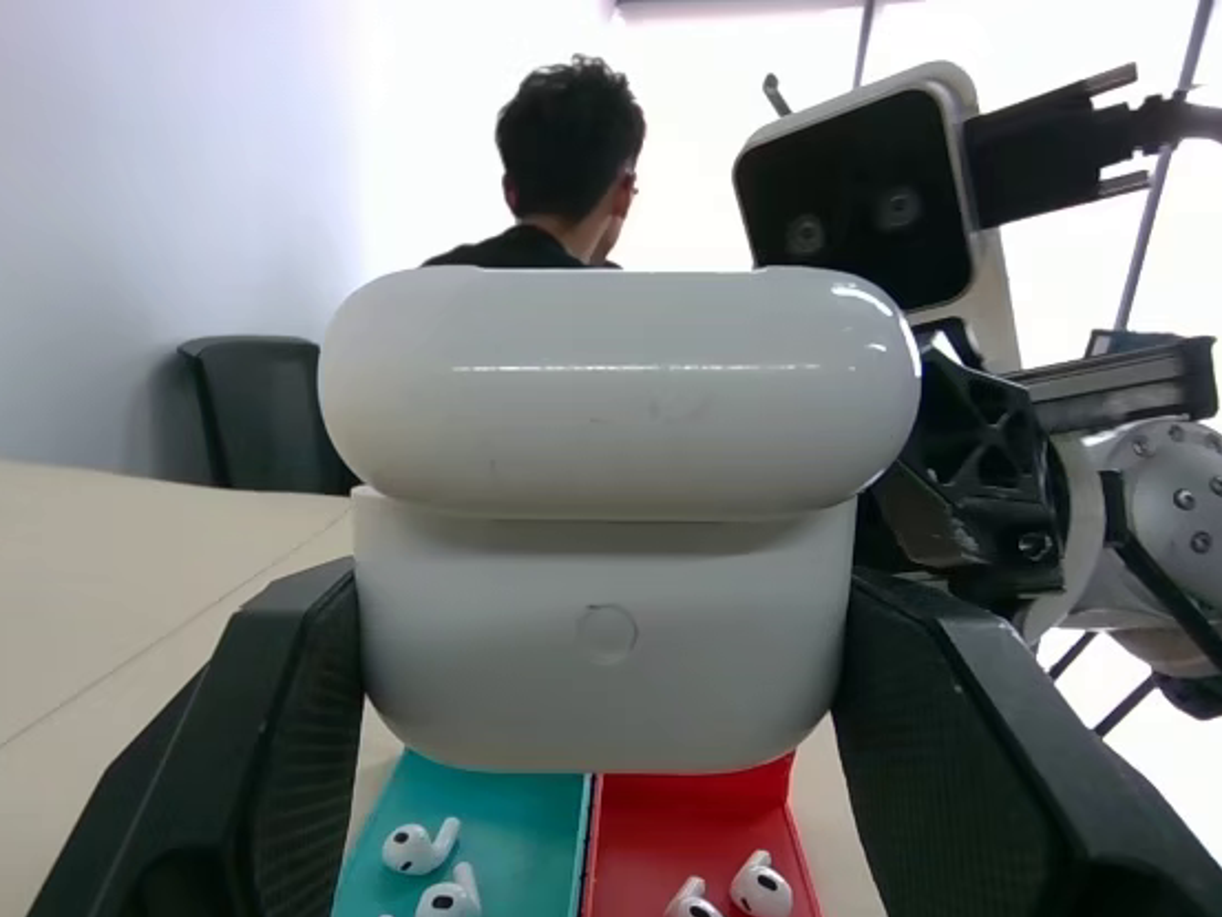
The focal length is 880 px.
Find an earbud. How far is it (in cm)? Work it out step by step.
Location: (407, 851)
Edges: (382, 854), (454, 843)
Span in the image = √((454 − 382)² + (854 − 843)²) = 73 px
Physical span ≈ 2.6 cm
Distance from the camera = focal length × physical span / span in the image = 880 × 2.6 / 73 = 31.3 cm
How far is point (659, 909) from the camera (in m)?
0.308
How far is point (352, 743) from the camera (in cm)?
9.0
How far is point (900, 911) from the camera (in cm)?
7.7
